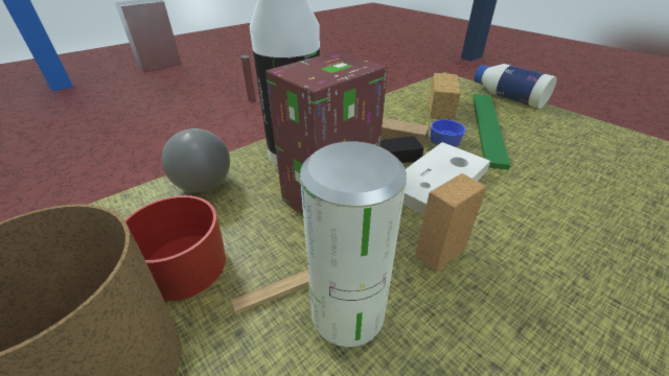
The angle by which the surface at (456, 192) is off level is 0°.
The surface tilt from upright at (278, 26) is 27°.
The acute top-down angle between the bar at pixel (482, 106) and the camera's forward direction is 14°.
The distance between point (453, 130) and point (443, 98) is 54 mm.
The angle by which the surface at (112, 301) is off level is 89°.
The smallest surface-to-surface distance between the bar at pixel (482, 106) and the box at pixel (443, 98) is 32 mm.
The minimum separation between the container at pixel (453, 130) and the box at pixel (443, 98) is 39 mm.
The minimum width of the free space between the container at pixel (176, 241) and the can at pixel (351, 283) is 82 mm.
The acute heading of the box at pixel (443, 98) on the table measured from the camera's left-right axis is 77°.
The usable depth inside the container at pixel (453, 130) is 14 mm.
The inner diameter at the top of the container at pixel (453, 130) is 41 mm.
